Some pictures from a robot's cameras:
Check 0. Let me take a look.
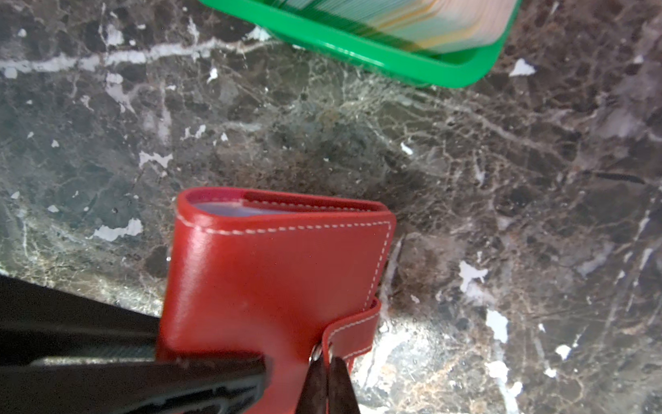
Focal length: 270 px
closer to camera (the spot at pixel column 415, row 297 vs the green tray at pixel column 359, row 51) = green tray at pixel column 359, row 51
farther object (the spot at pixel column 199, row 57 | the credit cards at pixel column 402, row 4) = spot at pixel column 199, row 57
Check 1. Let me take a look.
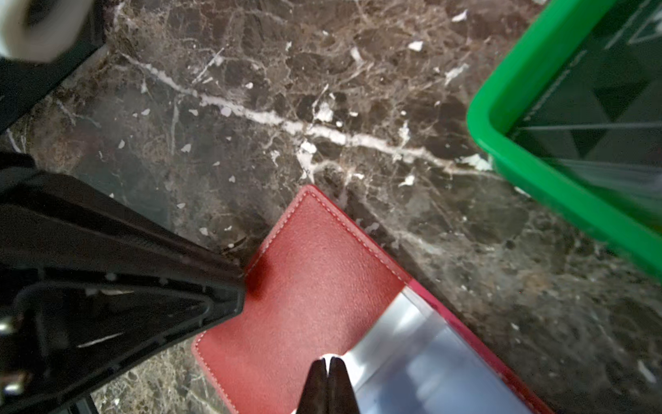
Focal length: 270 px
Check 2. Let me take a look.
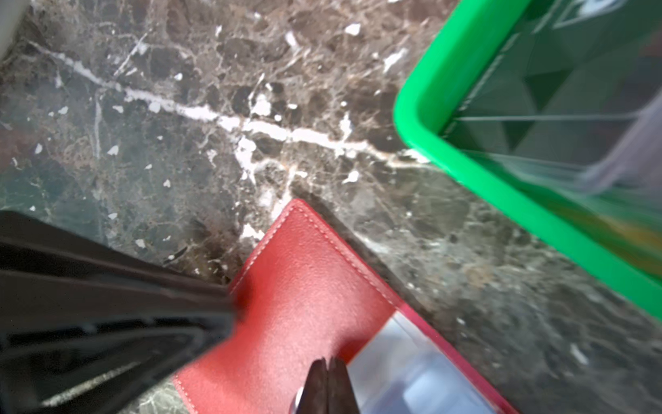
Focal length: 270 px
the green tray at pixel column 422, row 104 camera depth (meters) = 0.070
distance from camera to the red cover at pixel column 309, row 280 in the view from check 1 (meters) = 0.126
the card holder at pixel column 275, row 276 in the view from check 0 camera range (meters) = 0.076
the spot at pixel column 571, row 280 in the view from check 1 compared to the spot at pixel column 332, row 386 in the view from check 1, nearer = spot at pixel column 332, row 386 in the view from check 1
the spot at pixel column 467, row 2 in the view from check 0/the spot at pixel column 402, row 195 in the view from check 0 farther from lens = spot at pixel column 402, row 195 in the view from check 0
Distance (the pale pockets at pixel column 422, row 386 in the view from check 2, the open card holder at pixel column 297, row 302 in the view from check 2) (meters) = 0.055
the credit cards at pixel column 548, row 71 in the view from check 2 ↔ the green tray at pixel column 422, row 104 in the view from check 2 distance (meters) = 0.033
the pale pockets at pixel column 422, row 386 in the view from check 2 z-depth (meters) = 0.096
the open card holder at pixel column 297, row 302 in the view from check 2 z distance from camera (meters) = 0.113
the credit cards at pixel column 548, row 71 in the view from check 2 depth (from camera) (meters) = 0.072
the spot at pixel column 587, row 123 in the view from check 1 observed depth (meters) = 0.077
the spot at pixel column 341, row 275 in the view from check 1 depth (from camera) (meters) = 0.121
